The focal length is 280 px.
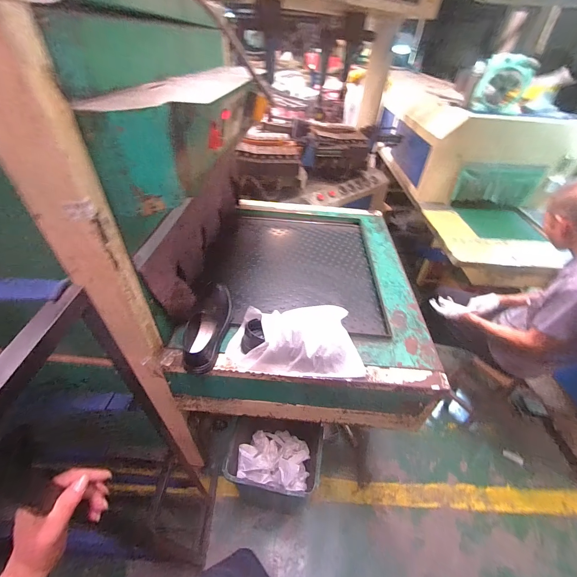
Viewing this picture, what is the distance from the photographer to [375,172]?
2.28 m

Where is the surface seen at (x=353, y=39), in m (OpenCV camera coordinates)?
(0.401, -1.550, 1.749)

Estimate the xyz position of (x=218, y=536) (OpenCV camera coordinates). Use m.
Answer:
(-0.295, 1.043, 1.182)

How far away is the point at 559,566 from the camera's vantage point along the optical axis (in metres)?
1.24

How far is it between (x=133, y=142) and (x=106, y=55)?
0.637ft

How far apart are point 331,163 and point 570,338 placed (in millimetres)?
1613

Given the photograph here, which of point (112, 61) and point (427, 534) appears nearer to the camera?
point (112, 61)

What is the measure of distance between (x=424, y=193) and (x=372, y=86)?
0.92 m

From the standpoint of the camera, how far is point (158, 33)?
636mm

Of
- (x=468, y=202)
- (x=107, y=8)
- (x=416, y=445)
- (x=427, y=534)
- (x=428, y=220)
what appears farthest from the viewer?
(x=468, y=202)

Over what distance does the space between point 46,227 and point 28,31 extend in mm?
264

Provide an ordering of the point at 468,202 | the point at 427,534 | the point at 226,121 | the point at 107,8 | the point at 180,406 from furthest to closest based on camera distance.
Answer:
the point at 468,202, the point at 427,534, the point at 180,406, the point at 226,121, the point at 107,8

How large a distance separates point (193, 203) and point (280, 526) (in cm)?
137.0

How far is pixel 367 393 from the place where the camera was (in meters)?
0.80

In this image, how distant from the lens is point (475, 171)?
6.041 ft

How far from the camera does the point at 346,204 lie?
2257 mm

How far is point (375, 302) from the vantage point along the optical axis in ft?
3.17

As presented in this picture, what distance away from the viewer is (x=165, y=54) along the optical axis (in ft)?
2.21

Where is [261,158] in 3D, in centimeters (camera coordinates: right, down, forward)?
(-16.0, -78.3, 169.4)

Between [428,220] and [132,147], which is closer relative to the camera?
[132,147]

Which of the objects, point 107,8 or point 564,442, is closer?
point 107,8

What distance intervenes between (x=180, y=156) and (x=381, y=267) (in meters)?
0.82

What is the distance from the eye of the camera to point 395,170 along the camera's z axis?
2452 millimetres
